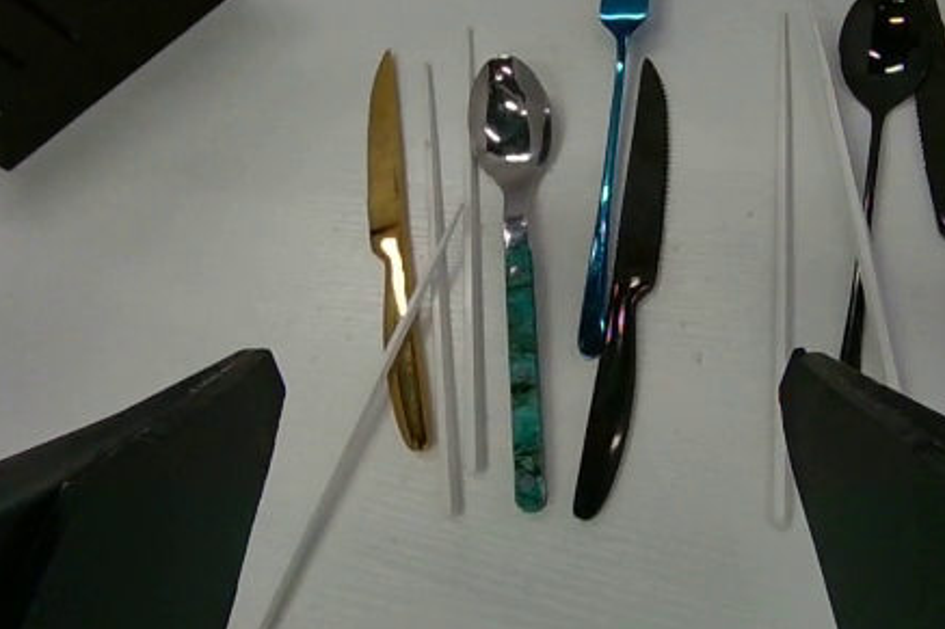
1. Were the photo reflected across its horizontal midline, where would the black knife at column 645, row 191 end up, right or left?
Right
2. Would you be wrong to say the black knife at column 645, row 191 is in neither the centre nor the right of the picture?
Yes
